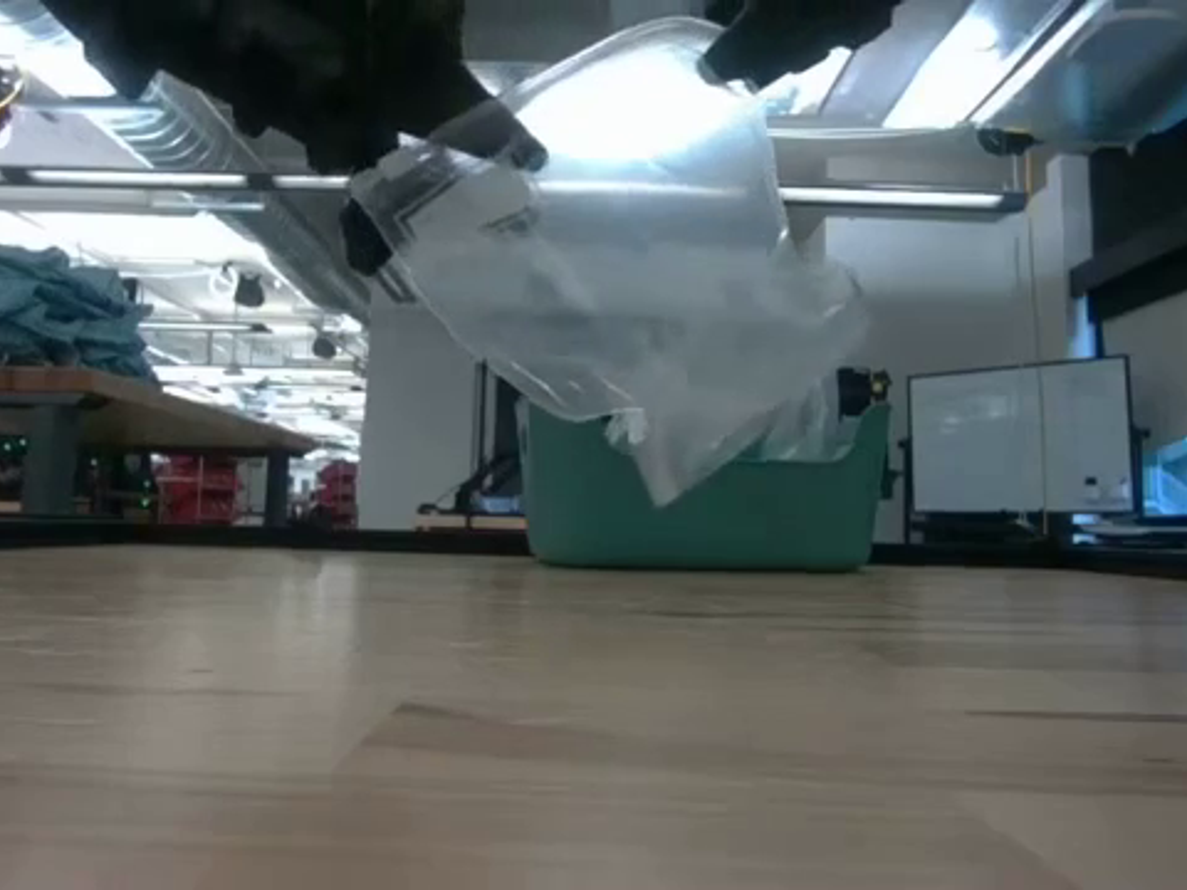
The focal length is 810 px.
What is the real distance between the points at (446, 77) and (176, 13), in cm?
12.5
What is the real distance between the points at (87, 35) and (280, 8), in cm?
9.3
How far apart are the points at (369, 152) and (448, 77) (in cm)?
6.3
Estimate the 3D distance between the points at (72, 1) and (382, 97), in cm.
17.9
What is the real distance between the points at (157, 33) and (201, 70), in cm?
2.4
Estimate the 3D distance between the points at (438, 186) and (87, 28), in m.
0.174
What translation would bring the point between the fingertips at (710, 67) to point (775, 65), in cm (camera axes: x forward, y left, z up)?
0.7, -3.1, 0.4
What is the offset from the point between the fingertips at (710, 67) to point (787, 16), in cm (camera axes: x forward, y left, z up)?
-0.6, -3.3, 2.1
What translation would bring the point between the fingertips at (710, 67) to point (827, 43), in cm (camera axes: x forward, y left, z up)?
-0.3, -5.2, 1.0
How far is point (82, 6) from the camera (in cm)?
38.2
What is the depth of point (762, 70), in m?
0.379
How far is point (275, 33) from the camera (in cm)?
34.8
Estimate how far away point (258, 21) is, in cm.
34.9
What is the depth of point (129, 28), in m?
0.366
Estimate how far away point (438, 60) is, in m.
0.343
